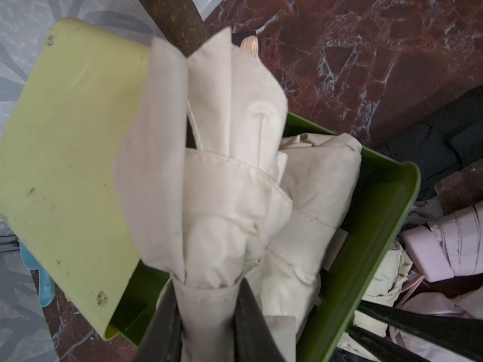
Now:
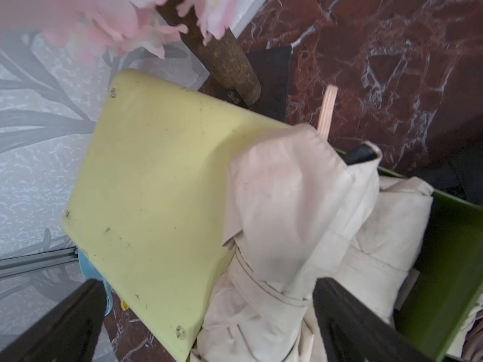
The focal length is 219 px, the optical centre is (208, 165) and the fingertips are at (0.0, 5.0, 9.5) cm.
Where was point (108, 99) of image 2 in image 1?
[43, 47]
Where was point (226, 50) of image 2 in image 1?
[185, 16]
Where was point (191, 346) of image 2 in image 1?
[113, 314]
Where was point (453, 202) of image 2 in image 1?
[378, 159]
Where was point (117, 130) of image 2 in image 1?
[51, 81]
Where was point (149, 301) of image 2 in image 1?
[71, 267]
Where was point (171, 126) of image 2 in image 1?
[110, 75]
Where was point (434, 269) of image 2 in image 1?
[360, 229]
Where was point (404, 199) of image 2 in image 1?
[334, 153]
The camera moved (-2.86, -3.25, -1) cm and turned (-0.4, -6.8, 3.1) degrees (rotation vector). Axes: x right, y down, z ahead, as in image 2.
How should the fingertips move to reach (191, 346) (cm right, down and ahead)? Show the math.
Match in image 1: (113, 314)
Lens distortion: small
Corrected for the turn = (113, 314) rotated by (0.4, 6.8, -3.1) degrees = (150, 310)
Shift in x = 150 - 191 = -41 px
Pixels from centre = 150 - 208 = -58 px
Depth = (focal length × move right - pixels from centre × move ahead) / shift = (219 × (-2.86) - (-58) × (-1)) / (-41) = (-626.34 - 58) / (-41) = -684.34 / (-41) = 16.7 cm
Right of the camera ≈ -1.3 cm
Down from the camera ≈ 13.0 cm
From the fingertips = (right, down, depth) - fingertips = (-1.3, 13.0, 16.7) - (0.0, 5.0, 9.5) = (-1.3, 8.0, 7.2) cm
If I closed now, would that point be between the fingertips? no
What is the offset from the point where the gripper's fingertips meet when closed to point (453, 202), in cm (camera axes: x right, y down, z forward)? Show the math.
Match in image 1: (378, 159)
Lens distortion: small
Corrected for the turn = (378, 159) rotated by (0.4, 6.8, -3.1) degrees = (423, 146)
Shift in y = 146 - 202 = -56 px
Pixels from centre = 146 - 165 = -19 px
Depth = (focal length × move down - pixels from centre × move ahead) / shift = (219 × (-3.25) - (-19) × (-1)) / (-56) = (-711.75 - 19) / (-56) = -730.75 / (-56) = 13.0 cm
Right of the camera ≈ 14.6 cm
Down from the camera ≈ 2.0 cm
From the fingertips = (right, down, depth) - fingertips = (14.6, 2.0, 13.0) - (0.0, 5.0, 9.5) = (14.6, -3.0, 3.5) cm
If I closed now, would that point be between the fingertips? no
